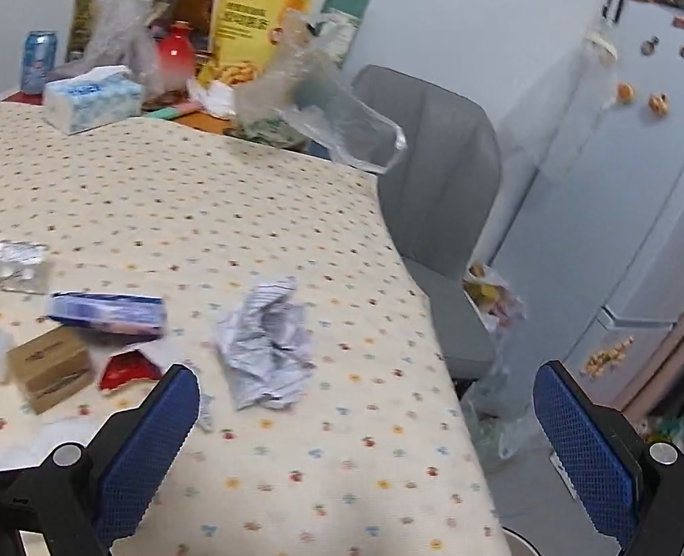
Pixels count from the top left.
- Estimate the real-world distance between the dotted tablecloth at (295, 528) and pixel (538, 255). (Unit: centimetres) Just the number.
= 121.3
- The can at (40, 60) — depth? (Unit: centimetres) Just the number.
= 50.5
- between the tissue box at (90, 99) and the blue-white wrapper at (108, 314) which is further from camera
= tissue box
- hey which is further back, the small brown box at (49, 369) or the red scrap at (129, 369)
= red scrap
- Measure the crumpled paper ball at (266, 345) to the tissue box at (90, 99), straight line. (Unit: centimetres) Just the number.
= 45.7
